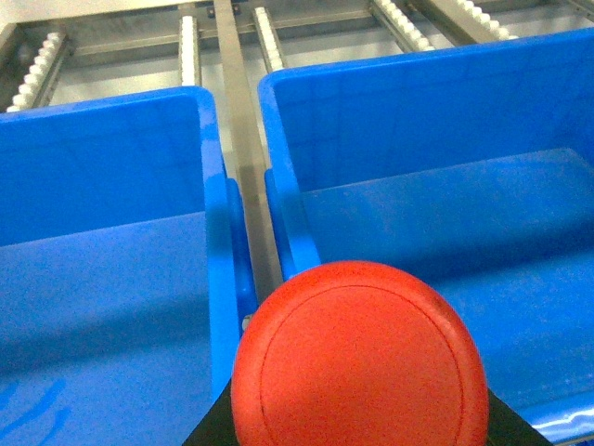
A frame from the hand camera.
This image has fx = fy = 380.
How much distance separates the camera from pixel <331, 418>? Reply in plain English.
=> I'd say 0.063 metres.
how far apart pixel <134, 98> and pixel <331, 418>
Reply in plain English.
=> About 0.339 metres.
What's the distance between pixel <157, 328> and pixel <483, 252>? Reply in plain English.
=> About 0.353 metres, straight-line.
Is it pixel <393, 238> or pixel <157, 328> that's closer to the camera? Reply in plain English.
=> The nearer one is pixel <157, 328>.
